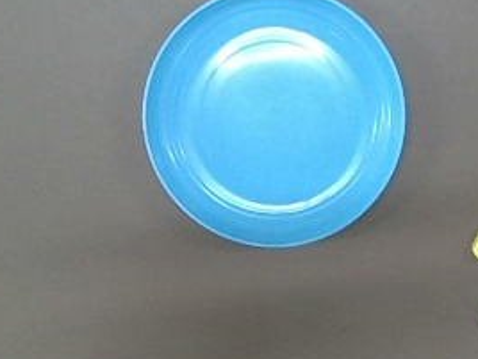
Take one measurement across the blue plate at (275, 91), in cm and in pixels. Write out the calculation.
Physical size ~ 19.6 cm
Edge pixels: (143, 115), (403, 115)
Apparent size = 403 - 143 = 260 px
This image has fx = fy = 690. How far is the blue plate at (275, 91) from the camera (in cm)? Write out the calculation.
Distance = focal length * physical size / apparent size = 690 * 19.6 / 260 = 52.0 cm
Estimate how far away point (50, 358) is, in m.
0.570
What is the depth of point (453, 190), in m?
0.554
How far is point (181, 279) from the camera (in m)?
0.562
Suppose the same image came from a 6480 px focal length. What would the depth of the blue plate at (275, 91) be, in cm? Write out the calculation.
Distance = focal length * physical size / apparent size = 6480 * 19.6 / 260 = 488.5 cm
